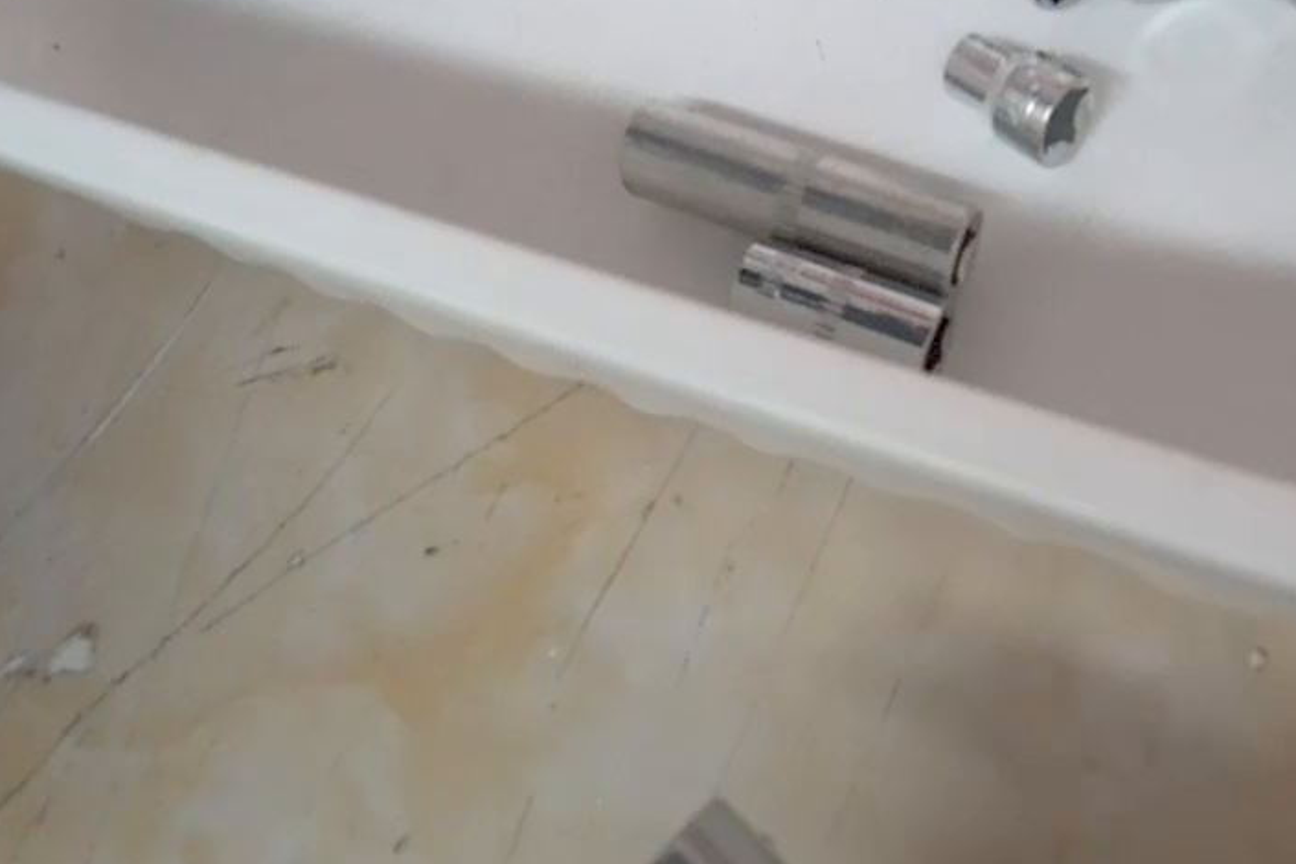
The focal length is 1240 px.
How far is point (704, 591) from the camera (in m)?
0.153
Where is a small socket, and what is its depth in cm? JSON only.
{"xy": [1030, 87], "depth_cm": 15.4}
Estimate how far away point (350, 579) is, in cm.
16.2
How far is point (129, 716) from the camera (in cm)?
16.2
